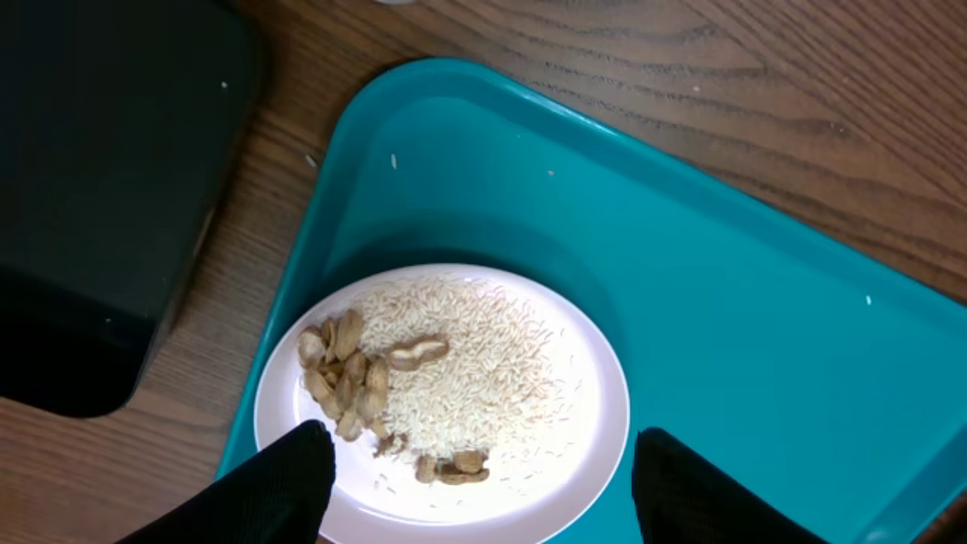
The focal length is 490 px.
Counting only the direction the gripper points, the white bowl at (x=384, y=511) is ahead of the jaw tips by 0.120 m.
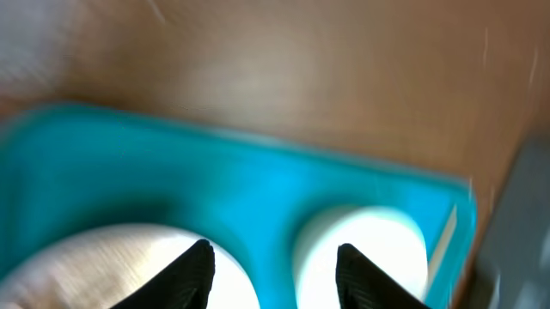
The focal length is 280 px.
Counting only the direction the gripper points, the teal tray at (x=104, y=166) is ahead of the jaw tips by 0.096 m.
